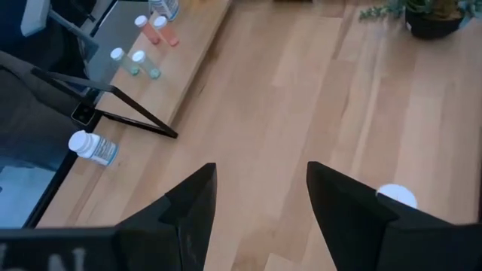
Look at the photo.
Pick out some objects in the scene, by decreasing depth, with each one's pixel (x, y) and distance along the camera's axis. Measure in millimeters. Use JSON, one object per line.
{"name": "small pink bottle", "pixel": [141, 21], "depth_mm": 507}
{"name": "white round lid", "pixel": [141, 20], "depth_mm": 507}
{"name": "white round lid", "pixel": [160, 22], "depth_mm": 488}
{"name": "small pink bottle", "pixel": [160, 23], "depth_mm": 488}
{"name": "white round lid", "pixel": [117, 54], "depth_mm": 484}
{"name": "white pill bottle", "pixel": [96, 147], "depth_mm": 469}
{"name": "white round lid", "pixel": [139, 56], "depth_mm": 462}
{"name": "white round lid", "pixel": [77, 141], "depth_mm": 450}
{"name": "black metal bracket", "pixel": [131, 103], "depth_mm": 375}

